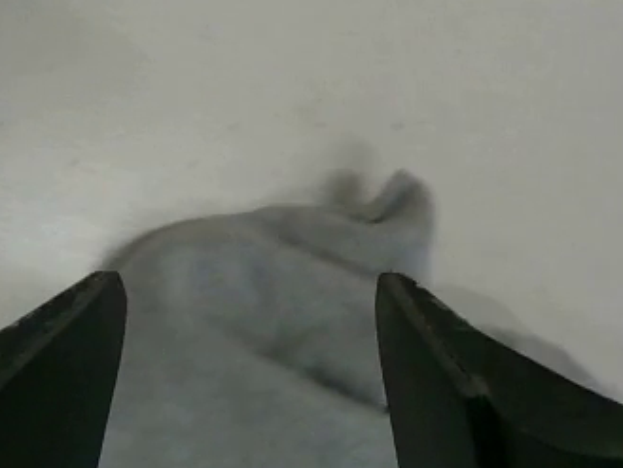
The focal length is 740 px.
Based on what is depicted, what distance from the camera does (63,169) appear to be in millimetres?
212

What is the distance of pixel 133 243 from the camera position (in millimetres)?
225

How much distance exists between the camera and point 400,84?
29.3 cm

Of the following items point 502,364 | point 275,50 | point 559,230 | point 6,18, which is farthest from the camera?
point 559,230

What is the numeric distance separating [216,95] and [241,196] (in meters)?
0.03

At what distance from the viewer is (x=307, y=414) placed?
0.26 metres

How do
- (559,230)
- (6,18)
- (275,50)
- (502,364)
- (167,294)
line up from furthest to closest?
(559,230) > (275,50) > (167,294) > (6,18) > (502,364)

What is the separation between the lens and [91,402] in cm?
12.5

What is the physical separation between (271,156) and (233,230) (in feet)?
0.10

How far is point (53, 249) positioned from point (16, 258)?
0.036 ft

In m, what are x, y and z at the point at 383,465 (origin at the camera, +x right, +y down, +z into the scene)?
(0.027, 0.087, 0.284)

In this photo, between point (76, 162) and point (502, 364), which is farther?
point (76, 162)

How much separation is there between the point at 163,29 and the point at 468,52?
14.4 cm

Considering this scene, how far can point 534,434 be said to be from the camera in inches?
2.66

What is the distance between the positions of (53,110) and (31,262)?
0.04 m

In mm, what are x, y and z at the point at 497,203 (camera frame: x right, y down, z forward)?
(81, -13, 327)

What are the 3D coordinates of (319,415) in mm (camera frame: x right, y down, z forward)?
(2, 65, 267)

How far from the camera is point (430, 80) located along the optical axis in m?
0.30

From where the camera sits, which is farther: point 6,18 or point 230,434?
point 230,434

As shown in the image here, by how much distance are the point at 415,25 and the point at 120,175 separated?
14.3cm

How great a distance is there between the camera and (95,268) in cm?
21.8

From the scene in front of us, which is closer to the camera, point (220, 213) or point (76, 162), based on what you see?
point (76, 162)

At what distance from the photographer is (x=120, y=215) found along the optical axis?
0.22m
